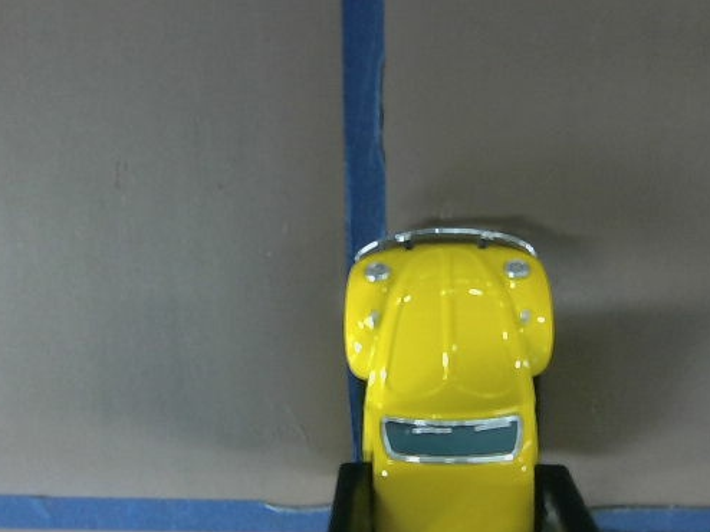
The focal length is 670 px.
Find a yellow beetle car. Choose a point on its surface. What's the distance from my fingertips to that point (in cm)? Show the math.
Where the fingertips would meet: pixel (452, 504), depth ≈ 16.0 cm
Yellow beetle car: pixel (449, 312), depth ≈ 13.9 cm
Ahead = object depth − fingertip depth = 13.9 − 16.0 = -2.1 cm
Right of the fingertips ≈ -0.2 cm
Down from the fingertips ≈ -4.8 cm
Total distance = √(ahead² + right² + down²) = √((-2.1)² + (-0.2)² + (-4.8)²) = 5.2 cm
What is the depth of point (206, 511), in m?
0.183
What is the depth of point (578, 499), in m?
0.128
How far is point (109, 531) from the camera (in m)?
0.186
